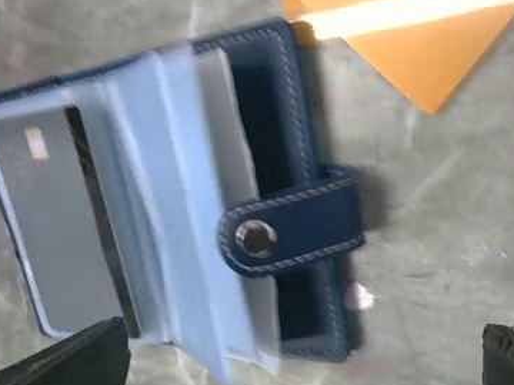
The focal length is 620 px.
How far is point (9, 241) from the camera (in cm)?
27.2
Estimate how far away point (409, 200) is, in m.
0.175
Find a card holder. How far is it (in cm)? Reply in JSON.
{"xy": [226, 235], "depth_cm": 16.6}
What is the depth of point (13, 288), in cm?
28.2
